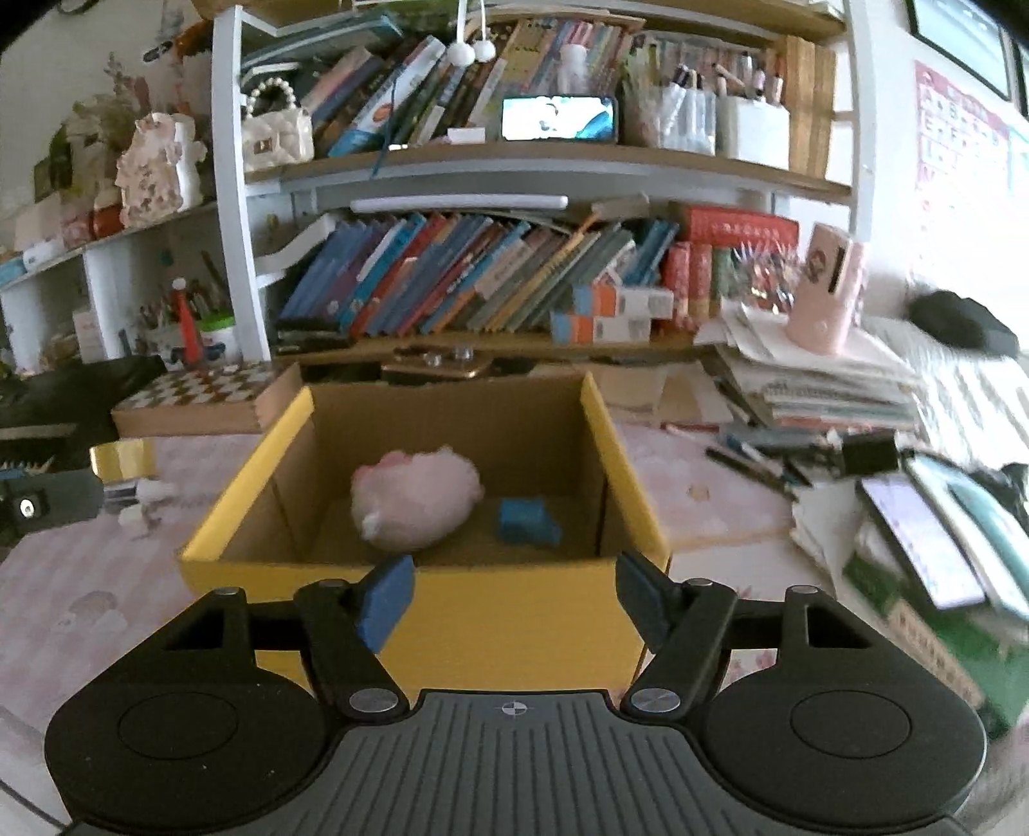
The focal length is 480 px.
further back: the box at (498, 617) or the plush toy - the plush toy
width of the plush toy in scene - 6.7 centimeters
